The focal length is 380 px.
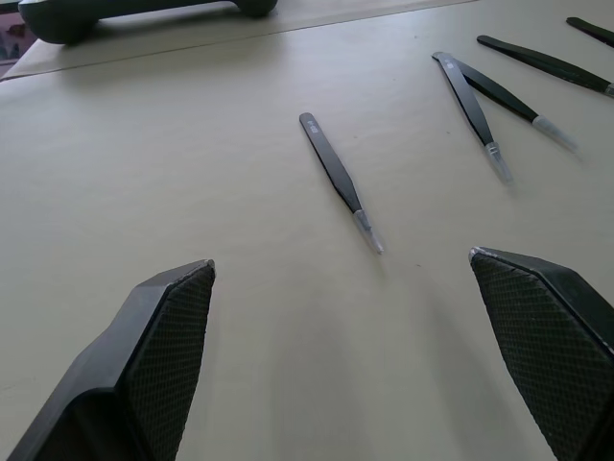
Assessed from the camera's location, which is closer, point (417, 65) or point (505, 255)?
point (505, 255)

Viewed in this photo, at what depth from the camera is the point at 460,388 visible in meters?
0.105

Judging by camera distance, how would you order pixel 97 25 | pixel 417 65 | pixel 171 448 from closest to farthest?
1. pixel 171 448
2. pixel 417 65
3. pixel 97 25

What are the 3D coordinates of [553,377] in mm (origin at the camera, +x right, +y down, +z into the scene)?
(44, 27, 67)

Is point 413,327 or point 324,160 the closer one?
point 413,327

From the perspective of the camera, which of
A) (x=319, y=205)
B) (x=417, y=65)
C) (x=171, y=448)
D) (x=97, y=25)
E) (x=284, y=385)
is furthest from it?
(x=97, y=25)

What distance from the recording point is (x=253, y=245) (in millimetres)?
146

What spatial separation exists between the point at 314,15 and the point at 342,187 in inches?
7.77

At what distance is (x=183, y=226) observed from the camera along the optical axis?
0.154 meters

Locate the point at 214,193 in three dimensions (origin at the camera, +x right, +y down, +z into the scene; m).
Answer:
(-0.041, -0.016, 0.166)

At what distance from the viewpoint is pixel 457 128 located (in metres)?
0.184

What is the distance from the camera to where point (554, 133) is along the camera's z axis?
17.5cm

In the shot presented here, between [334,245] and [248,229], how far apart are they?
0.035 meters

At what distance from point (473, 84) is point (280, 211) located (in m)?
0.136

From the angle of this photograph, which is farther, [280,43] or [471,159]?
[280,43]

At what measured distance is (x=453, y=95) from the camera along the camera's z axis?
20.2cm

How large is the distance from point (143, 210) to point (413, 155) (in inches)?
4.80

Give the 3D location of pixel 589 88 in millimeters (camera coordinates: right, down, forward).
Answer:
(149, -74, 197)

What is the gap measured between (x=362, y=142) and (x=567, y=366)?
0.446ft

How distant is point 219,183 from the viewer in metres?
0.170

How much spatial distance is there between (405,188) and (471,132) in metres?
0.052

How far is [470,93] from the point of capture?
196 mm

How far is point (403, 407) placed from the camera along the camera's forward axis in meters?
0.104
